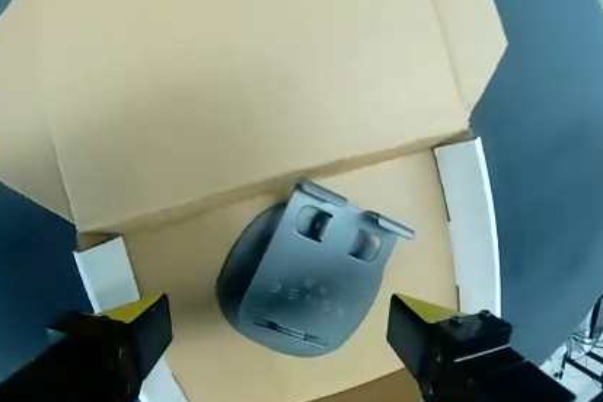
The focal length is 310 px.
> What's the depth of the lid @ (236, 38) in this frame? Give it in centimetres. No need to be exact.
about 11 cm
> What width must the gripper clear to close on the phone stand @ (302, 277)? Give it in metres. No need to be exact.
about 0.08 m
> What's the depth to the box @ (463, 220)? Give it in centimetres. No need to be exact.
about 16 cm
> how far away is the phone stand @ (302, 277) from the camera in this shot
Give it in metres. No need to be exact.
about 0.14 m
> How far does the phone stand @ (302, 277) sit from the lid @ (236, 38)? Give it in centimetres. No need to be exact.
about 11 cm
